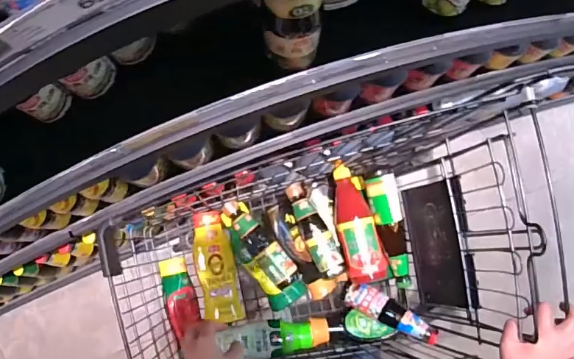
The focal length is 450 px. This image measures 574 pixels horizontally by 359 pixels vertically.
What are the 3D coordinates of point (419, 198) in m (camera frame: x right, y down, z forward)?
(0.238, 0.030, 0.795)

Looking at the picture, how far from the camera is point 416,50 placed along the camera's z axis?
1.821ft

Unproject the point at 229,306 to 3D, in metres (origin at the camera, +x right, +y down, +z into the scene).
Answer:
(-0.116, 0.248, 0.866)

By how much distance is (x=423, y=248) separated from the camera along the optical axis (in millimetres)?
805

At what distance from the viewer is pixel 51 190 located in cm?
52.6

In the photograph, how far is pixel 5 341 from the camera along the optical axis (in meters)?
1.313

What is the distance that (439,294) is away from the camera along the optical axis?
2.615 ft

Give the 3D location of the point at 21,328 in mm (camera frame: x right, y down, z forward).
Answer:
(-933, 467, 1313)

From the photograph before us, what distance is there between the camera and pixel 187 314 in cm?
83.4

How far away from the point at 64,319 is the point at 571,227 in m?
1.816

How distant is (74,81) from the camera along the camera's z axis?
47.3 cm

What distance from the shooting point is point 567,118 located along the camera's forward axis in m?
1.344

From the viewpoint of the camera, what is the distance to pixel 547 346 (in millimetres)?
484
